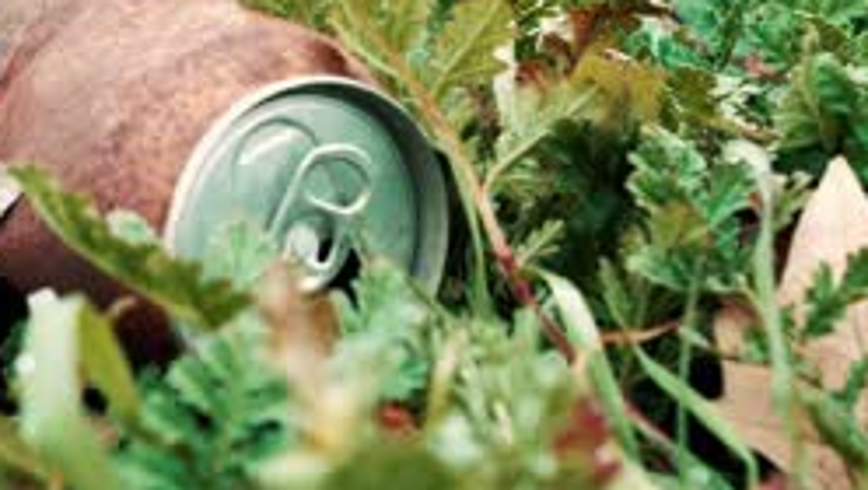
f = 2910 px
The rusty soda can near column 152, row 124 appears at a camera distance of 56.3 cm.
In this image, the depth of the can lid is roughly 56.8 cm.
Seen from the camera, the dry brown leaf near column 831, row 351 lies at a depth of 57.4 cm.
Seen from the camera, the spot at column 176, row 106 lies at a depth of 56.3 cm.
The estimated depth of the spot at column 792, row 5 from the camera is 63.2 cm.
